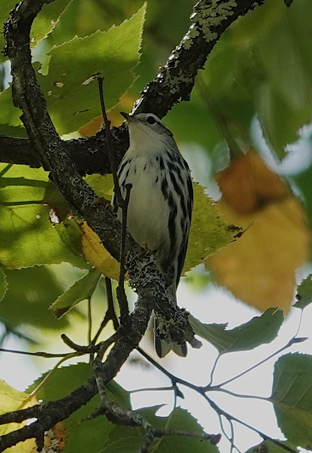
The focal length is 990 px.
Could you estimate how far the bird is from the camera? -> About 21.3 inches
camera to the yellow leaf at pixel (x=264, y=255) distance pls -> About 19.3 inches
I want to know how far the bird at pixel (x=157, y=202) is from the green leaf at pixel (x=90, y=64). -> About 5.5 inches
